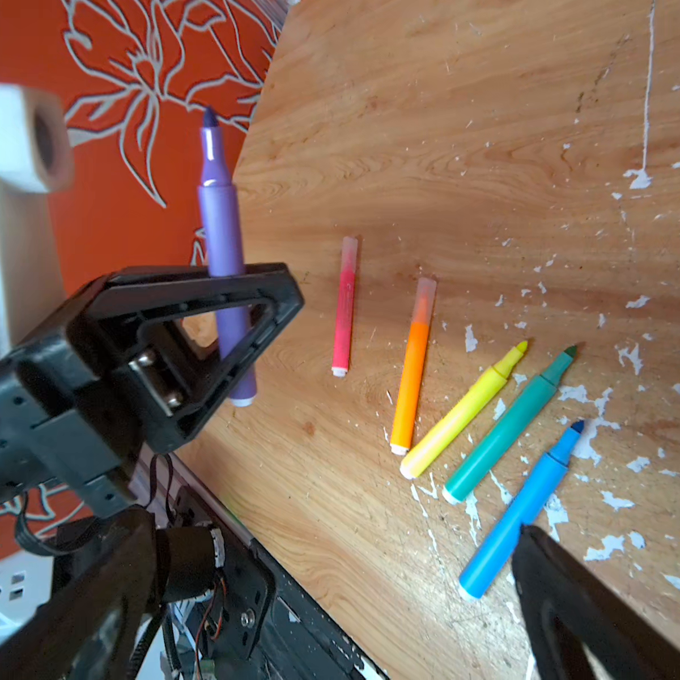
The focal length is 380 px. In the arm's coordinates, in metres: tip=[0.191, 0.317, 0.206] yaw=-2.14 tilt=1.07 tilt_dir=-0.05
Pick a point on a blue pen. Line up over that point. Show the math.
Blue pen: pixel (518, 511)
Where the gripper would land: (555, 526)
Error right in the picture ≈ -0.016 m
Error up in the picture ≈ 0.008 m
Picture right, in the arm's axes = (cos(yaw), sin(yaw)) = (cos(-2.14), sin(-2.14)) = (-0.539, -0.842)
Picture up, in the arm's axes = (-sin(yaw), cos(yaw)) = (0.842, -0.539)
Move = error right · picture right + error up · picture up = -0.016 · (-0.539, -0.842) + 0.008 · (0.842, -0.539) = (0.015, 0.009) m
New position = tip + move = (0.191, 0.317) + (0.015, 0.009) = (0.206, 0.326) m
Distance to move = √(0.015² + 0.009²) = 0.017 m
Lined up before moving (within 0.02 m)? 0.017 < 0.02, so yes
